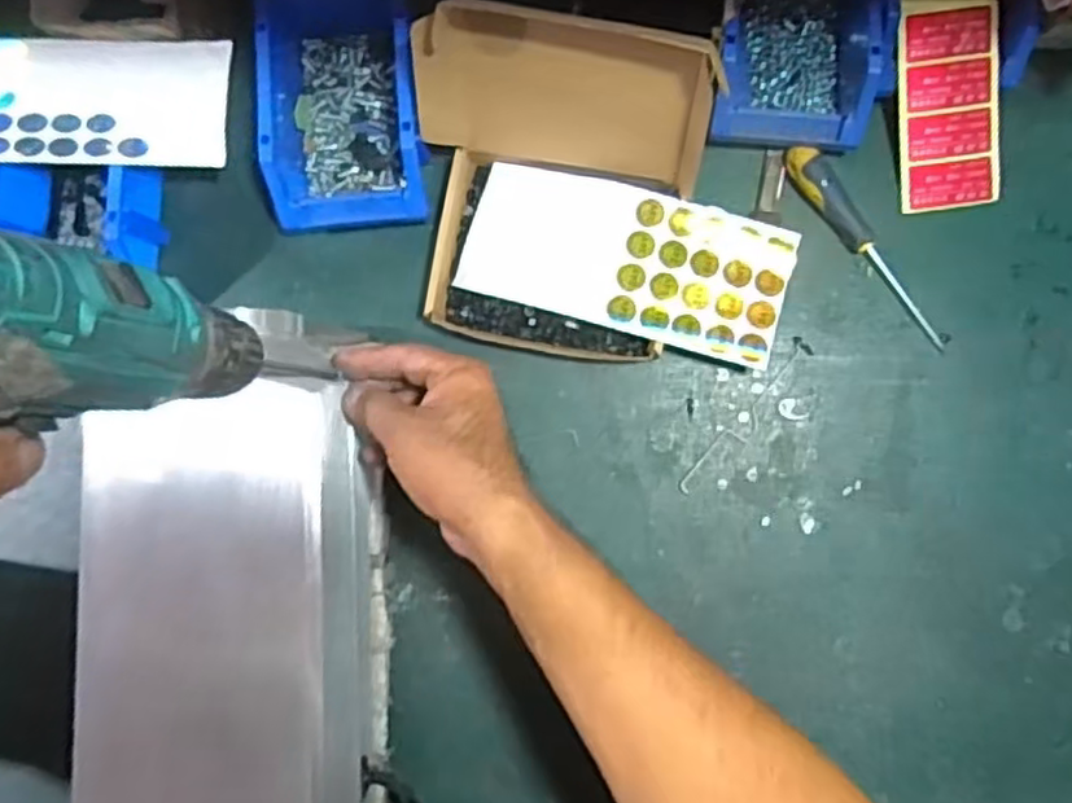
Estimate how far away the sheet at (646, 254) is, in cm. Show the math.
Opposite edges: (473, 216), (783, 303)
True size across the line of sight ≈ 24.0 cm
Size in pixels = √((783 - 473)² + (303 - 216)²) = 322 px
Focal length ≈ 870 px
Depth = focal length · true size / size in pixels = 870 · 24.0 / 322 = 64.8 cm
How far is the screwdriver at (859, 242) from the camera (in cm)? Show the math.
Opposite edges: (801, 146), (937, 350)
True size across the line of sight ≈ 18.9 cm
Size in pixels = √((937 - 801)² + (350 - 146)²) = 245 px
Depth = focal length · true size / size in pixels = 870 · 18.9 / 245 = 67.1 cm
